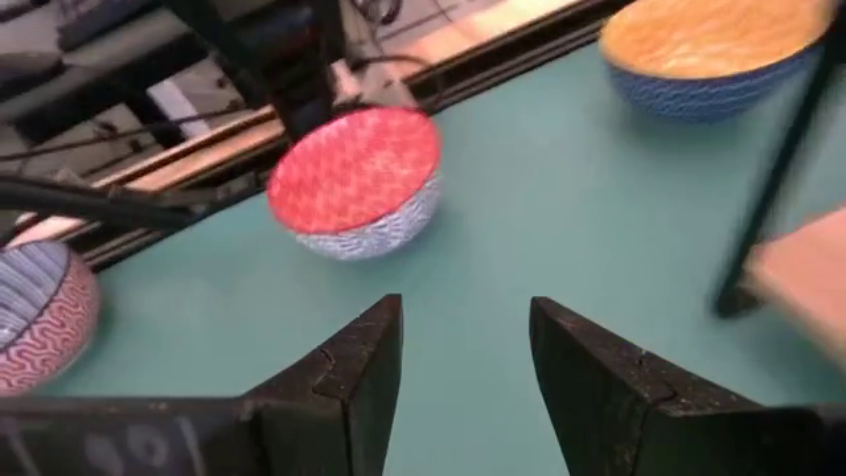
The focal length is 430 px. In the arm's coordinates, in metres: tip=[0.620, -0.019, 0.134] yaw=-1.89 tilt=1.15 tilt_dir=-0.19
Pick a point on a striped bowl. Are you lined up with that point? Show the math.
Striped bowl: pixel (48, 282)
Going straight down, the gripper lands at: (526, 459)
Error right in the picture ≈ -0.329 m
Error up in the picture ≈ 0.137 m
Picture right, in the arm's axes = (cos(yaw), sin(yaw)) = (cos(-1.89), sin(-1.89)) = (-0.314, -0.949)
Picture up, in the arm's axes = (-sin(yaw), cos(yaw)) = (0.949, -0.314)
Move = error right × picture right + error up × picture up = -0.329 × (-0.314, -0.949) + 0.137 × (0.949, -0.314) = (0.233, 0.269) m
Goal = tip + move = (0.620, -0.019) + (0.233, 0.269) = (0.853, 0.250) m
Length of the move = √(0.233² + 0.269²) = 0.356 m
Lined up (within 0.02 m)? 0.356 ≥ 0.02, so no
